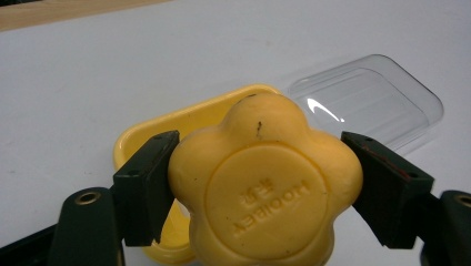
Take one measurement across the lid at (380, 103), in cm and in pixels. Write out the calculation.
Physical size ≈ 12.8 cm
Edge pixels: (309, 75), (433, 125)
Apparent size = √((433 − 309)² + (125 − 75)²) = 134 px
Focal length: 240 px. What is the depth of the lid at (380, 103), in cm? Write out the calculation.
Depth = focal length × physical size / apparent size = 240 × 12.8 / 134 = 22.9 cm
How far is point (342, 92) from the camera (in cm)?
24.6
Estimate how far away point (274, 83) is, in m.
0.245
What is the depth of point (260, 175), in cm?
6.7
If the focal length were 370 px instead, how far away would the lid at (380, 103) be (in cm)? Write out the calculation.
Depth = focal length × physical size / apparent size = 370 × 12.8 / 134 = 35.3 cm
